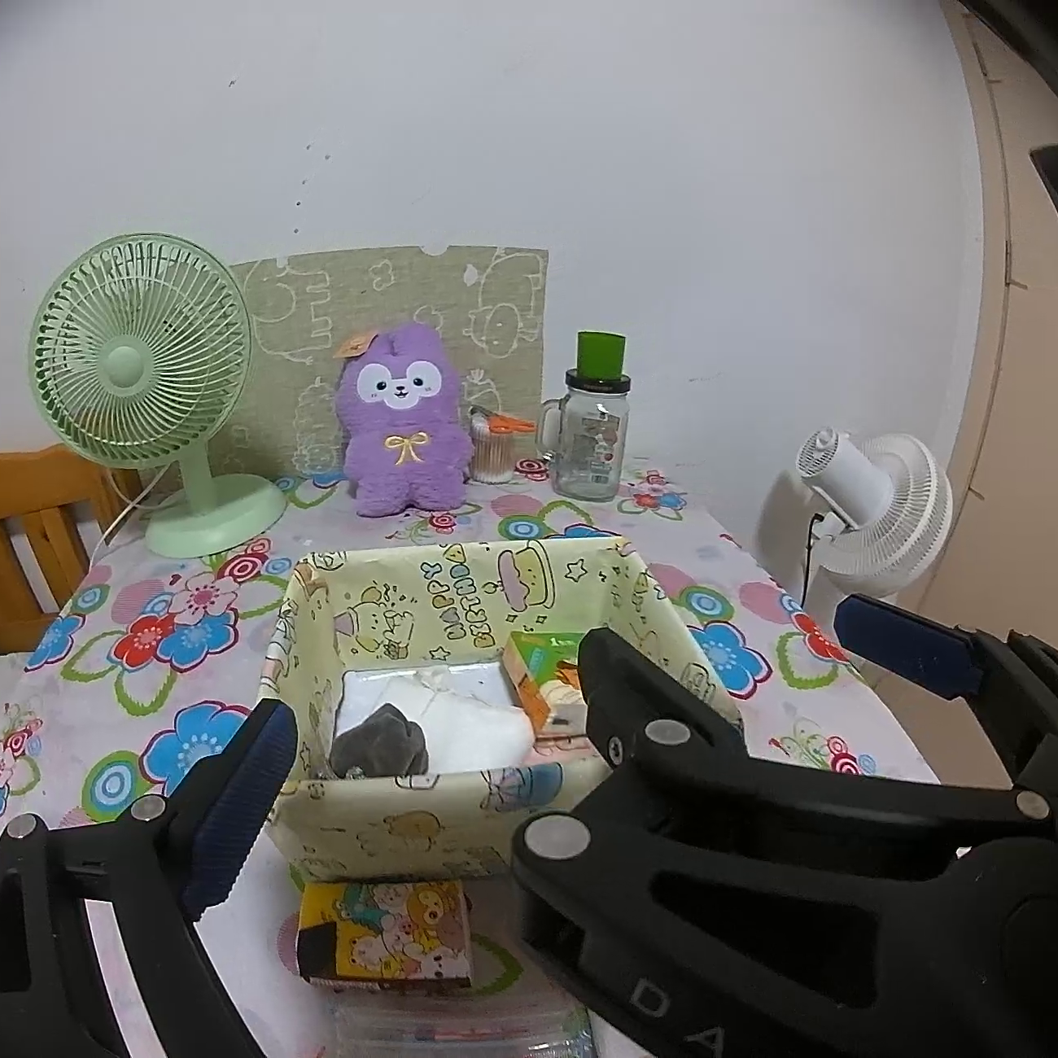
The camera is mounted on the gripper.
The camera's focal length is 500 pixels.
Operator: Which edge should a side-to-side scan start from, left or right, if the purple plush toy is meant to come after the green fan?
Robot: left
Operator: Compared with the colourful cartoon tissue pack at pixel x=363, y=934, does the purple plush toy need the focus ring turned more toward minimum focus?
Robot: no
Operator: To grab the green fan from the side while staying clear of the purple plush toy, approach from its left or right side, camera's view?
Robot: left
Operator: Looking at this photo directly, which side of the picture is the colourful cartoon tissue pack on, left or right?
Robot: left
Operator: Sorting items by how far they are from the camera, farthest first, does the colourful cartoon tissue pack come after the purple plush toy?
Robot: yes
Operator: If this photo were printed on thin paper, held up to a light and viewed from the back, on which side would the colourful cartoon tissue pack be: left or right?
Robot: right
